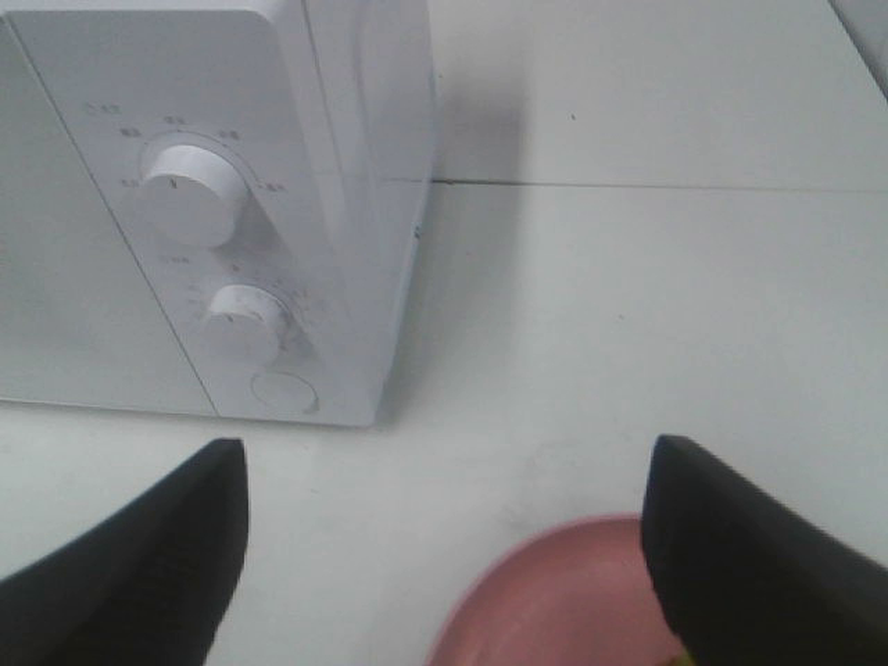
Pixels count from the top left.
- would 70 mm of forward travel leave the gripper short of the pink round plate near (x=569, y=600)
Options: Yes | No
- Yes
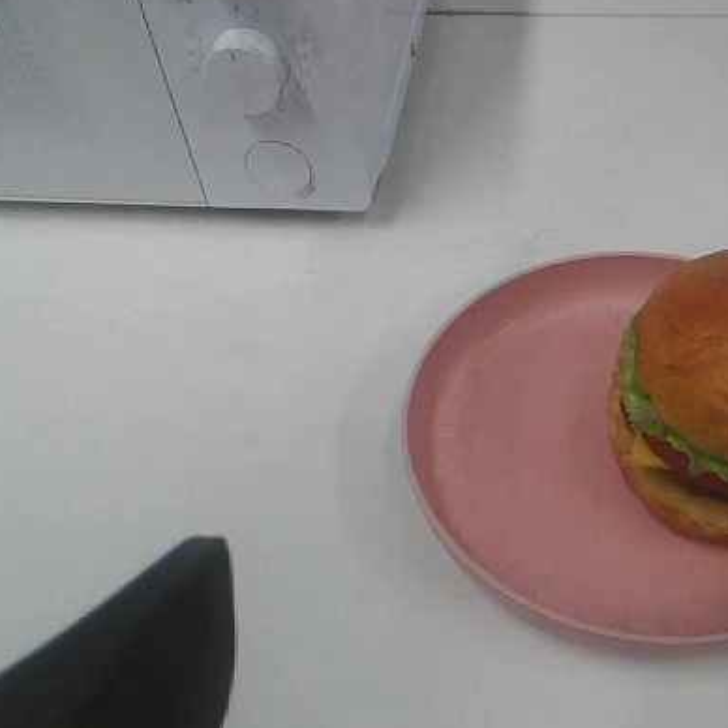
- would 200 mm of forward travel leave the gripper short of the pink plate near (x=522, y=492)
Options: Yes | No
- Yes
